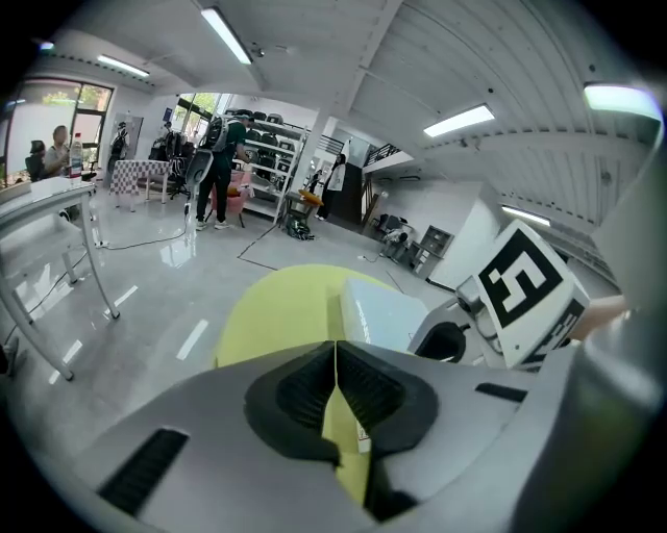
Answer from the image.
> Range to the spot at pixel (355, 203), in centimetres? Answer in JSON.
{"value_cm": 622.0}
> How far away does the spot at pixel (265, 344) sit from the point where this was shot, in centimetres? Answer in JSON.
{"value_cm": 20.6}
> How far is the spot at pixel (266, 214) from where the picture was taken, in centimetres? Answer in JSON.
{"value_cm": 332.2}
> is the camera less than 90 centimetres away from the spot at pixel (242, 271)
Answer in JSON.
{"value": false}
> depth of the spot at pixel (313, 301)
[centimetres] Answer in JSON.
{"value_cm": 33.5}
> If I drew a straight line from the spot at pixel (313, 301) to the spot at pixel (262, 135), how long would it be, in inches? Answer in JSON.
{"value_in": 138.3}
